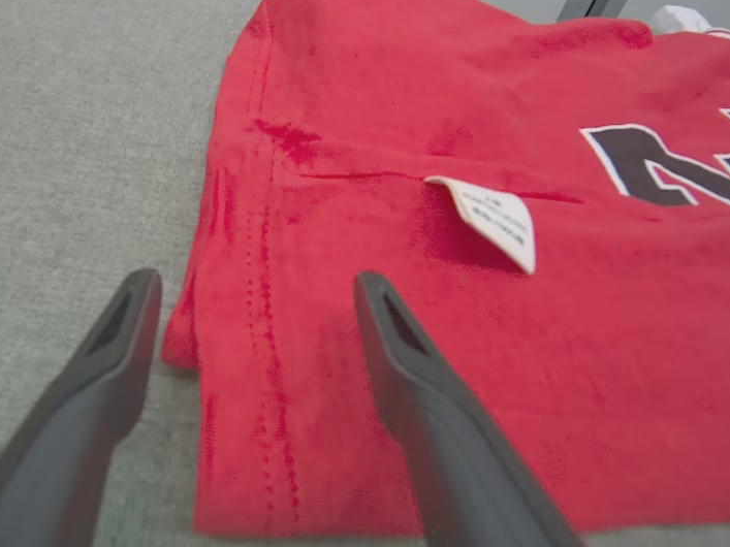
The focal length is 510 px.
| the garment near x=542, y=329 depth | 13 centimeters |
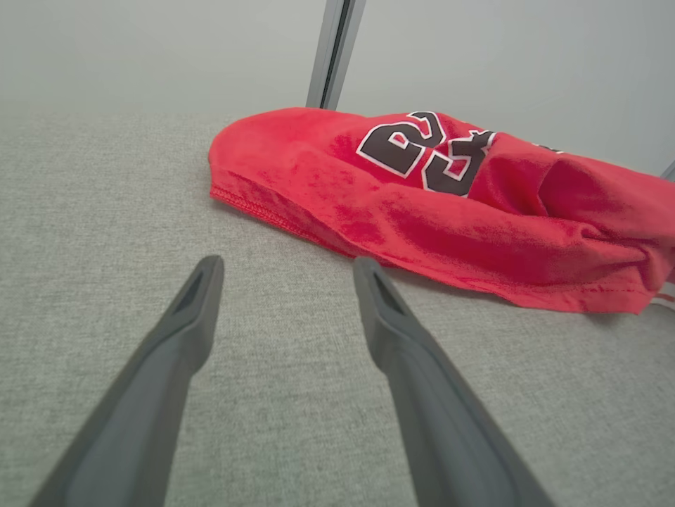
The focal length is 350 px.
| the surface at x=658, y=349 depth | 21 centimeters |
